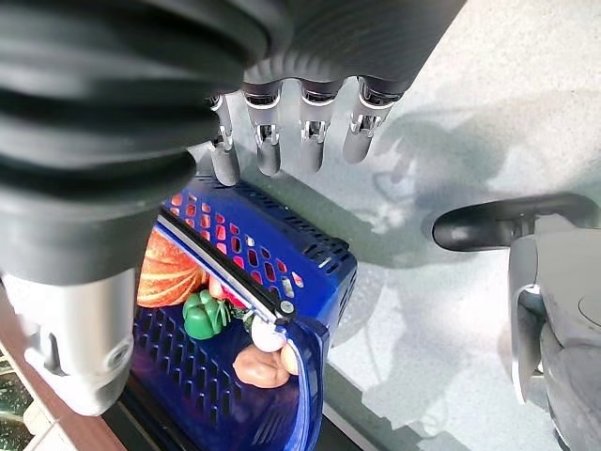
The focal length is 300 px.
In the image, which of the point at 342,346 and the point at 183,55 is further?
the point at 342,346

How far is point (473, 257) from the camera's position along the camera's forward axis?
530 mm

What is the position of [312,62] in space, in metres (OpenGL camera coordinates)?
(0.007, 0.049, -0.083)

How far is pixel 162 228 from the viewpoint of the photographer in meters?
0.302

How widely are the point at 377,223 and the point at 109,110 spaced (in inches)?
22.01

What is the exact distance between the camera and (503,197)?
486 mm

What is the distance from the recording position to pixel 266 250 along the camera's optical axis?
35.0cm

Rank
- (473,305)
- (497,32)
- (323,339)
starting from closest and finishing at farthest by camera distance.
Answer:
(323,339)
(497,32)
(473,305)

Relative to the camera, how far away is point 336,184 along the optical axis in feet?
1.894

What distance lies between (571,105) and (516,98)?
0.068 metres

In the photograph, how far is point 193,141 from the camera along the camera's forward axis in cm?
6.2

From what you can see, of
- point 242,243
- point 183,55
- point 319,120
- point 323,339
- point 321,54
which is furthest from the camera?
point 242,243

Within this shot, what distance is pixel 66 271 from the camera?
2.15 inches

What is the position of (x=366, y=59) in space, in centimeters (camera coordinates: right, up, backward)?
(2.3, 5.1, -8.5)

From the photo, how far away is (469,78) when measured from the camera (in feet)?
1.524

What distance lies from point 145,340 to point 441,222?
1.737ft

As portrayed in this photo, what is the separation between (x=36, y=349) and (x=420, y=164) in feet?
1.845

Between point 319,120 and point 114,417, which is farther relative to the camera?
point 114,417

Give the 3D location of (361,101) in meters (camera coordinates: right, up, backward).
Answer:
(0.036, 0.067, -0.146)

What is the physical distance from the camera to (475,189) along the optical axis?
0.500 m

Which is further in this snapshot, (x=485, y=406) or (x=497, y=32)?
(x=485, y=406)

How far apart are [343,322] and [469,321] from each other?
24.0cm

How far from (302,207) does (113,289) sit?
56.5 centimetres
